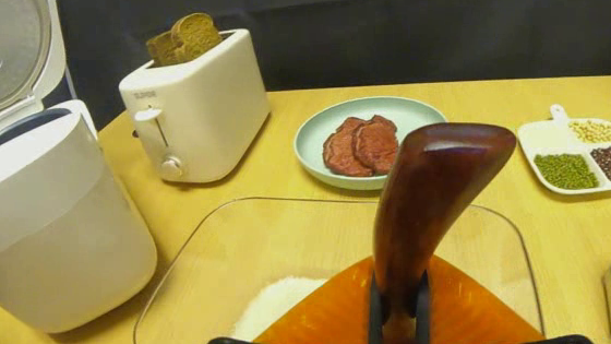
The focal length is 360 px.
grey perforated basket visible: NO
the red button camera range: Can't see any red button
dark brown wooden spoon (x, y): (428, 202)
